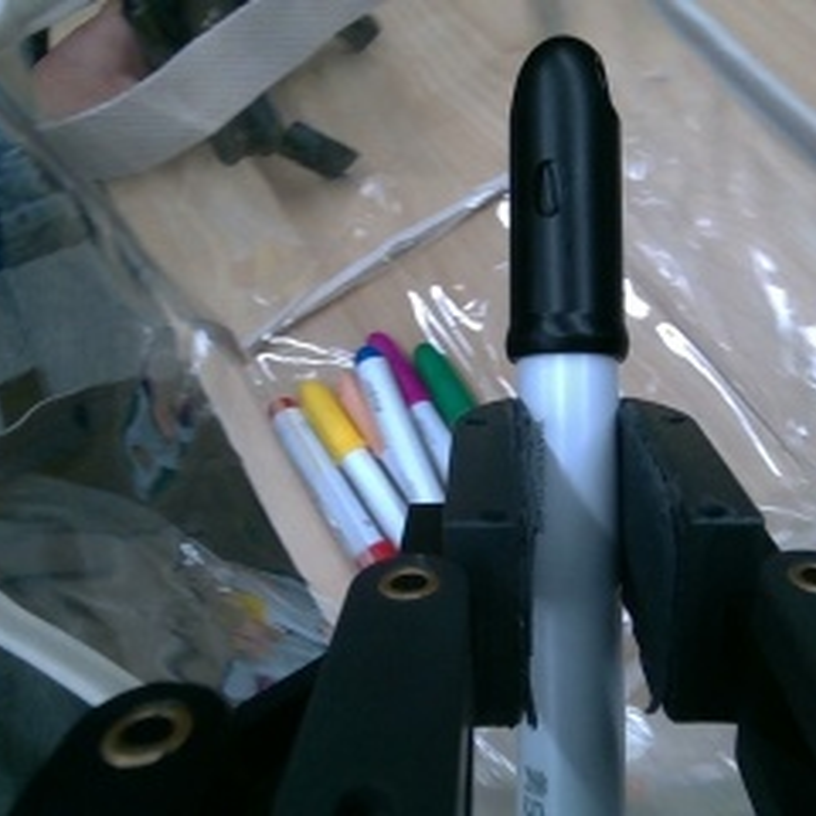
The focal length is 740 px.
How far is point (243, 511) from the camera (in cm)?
34.9
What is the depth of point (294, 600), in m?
0.33
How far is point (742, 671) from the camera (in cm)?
7.6
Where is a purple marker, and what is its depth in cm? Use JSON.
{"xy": [433, 433], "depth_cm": 33.6}
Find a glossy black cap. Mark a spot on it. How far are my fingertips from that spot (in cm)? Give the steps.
Where the fingertips would meet: pixel (563, 451), depth: about 11.2 cm
Glossy black cap: pixel (569, 321), depth: about 10.7 cm
Ahead = object depth - fingertip depth = 10.7 - 11.2 = -0.5 cm
Right of the fingertips: about 0.0 cm
Down from the fingertips: about -1.9 cm
Straight-line distance = sqrt(ahead^2 + right^2 + down^2) = sqrt((-0.5)^2 + 0.0^2 + (-1.9)^2) = 2.0 cm
